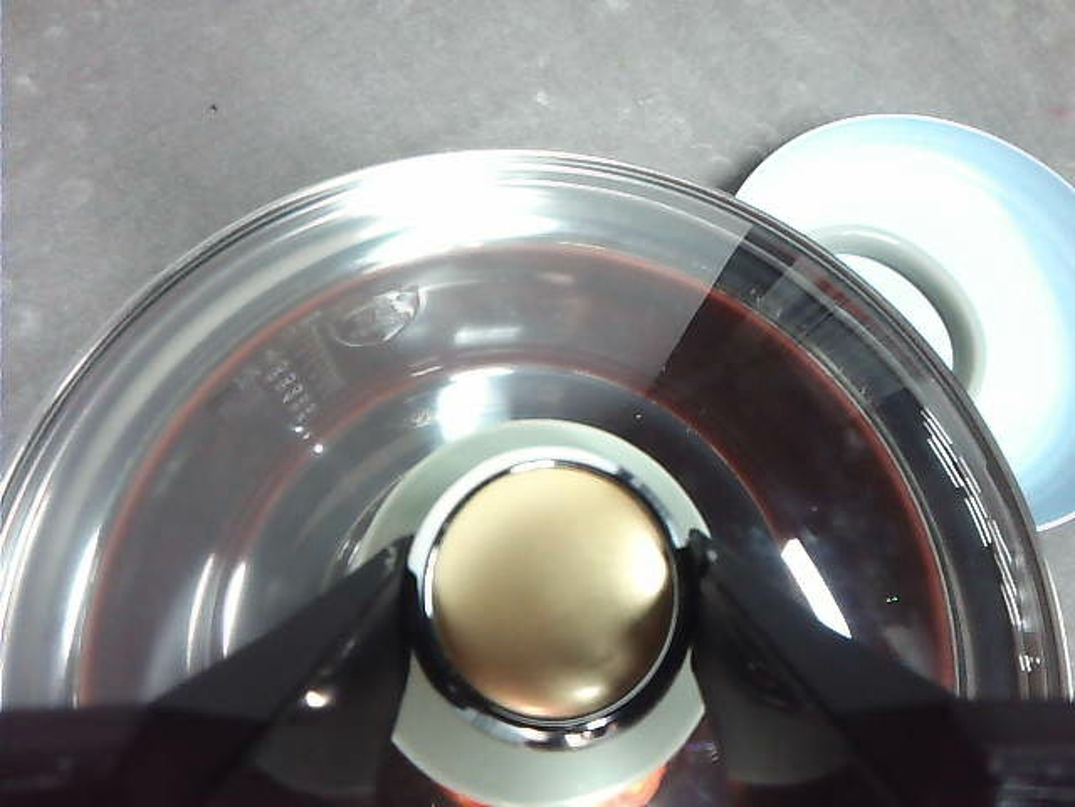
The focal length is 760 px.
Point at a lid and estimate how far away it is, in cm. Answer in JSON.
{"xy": [412, 306], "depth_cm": 21.9}
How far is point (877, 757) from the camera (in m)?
0.073
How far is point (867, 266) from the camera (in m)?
0.376
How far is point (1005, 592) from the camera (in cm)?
18.7
